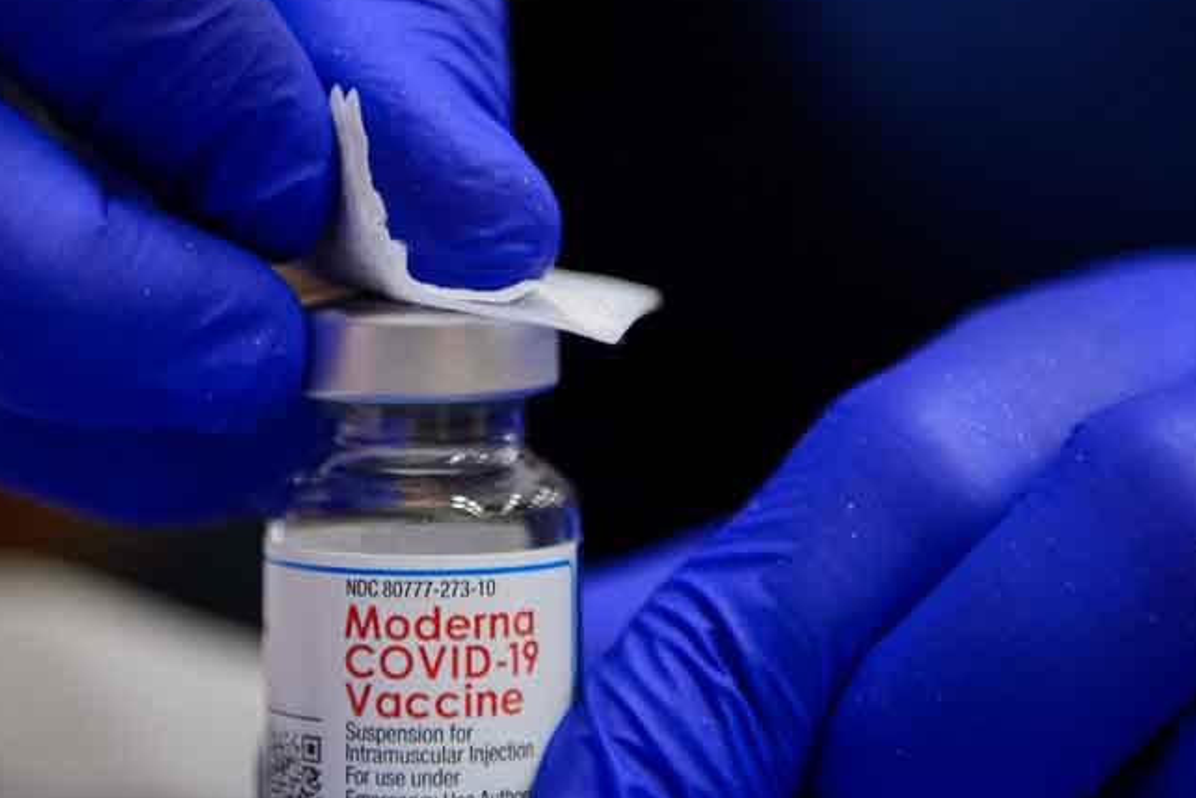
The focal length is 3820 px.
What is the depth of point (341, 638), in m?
0.290
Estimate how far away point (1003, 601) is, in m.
0.294
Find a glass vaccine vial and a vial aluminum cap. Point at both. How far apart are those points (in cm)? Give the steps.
Glass vaccine vial: at (417, 633), depth ≈ 28.8 cm
Vial aluminum cap: at (425, 354), depth ≈ 29.3 cm
Offset in the image plane ≈ 2.1 cm
Depth offset = 29.3 - 28.8 = 0.5 cm
Distance = √(offset in the image plane² + depth offset²) = √(2.1² + 0.5²) = 2.2 cm
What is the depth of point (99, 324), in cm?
29.8
